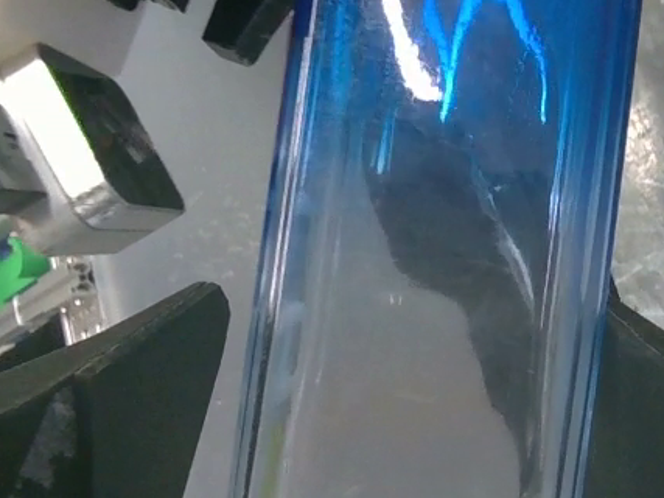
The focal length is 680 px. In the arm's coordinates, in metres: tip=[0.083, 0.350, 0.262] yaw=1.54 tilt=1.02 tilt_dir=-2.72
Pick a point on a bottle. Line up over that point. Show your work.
Bottle: at (433, 288)
Where the gripper would land: (393, 293)
Error right in the image ≈ 0.029 m
Error up in the image ≈ 0.005 m
Image right, in the arm's axes = (cos(yaw), sin(yaw)) = (cos(1.54), sin(1.54)) = (0.031, 1.000)
Image up, in the arm's axes = (-sin(yaw), cos(yaw)) = (-1.000, 0.031)
Move = error right × image right + error up × image up = 0.029 × (0.031, 1.000) + 0.005 × (-1.000, 0.031) = (-0.004, 0.029) m
Target = tip + move = (0.083, 0.350) + (-0.004, 0.029) = (0.079, 0.379) m
Distance to move = √((-0.004)² + 0.029²) = 0.029 m
Already lined up (within 0.02 m)? 0.029 ≥ 0.02, so no
